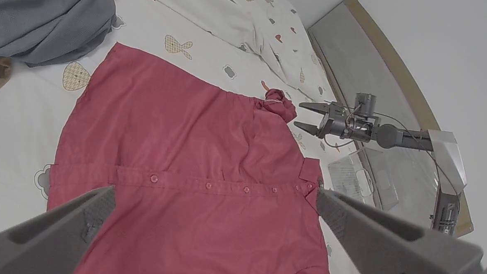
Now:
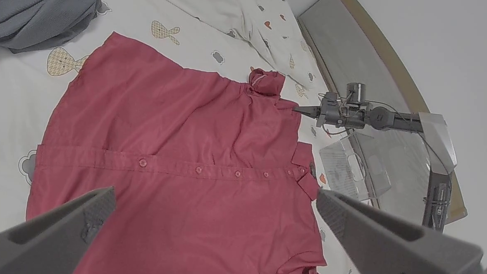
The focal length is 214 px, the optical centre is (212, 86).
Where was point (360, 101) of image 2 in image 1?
[368, 113]
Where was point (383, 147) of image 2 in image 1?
[391, 162]
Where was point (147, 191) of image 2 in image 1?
[159, 205]
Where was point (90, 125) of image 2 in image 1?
[105, 141]
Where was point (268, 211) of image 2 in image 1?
[276, 226]
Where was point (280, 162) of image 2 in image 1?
[289, 177]
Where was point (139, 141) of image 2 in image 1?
[152, 156]
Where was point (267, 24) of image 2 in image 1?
[278, 37]
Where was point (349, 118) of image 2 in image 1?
[355, 130]
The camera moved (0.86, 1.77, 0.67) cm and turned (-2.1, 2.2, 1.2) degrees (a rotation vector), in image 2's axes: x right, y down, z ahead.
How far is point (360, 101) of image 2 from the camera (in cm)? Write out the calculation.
Match in image 1: (368, 113)
Lens distortion: too large to triangulate
Depth ≈ 49.6 cm
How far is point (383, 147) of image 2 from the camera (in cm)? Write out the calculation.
Match in image 1: (391, 162)
Lens distortion: too large to triangulate
Depth ≈ 82.5 cm
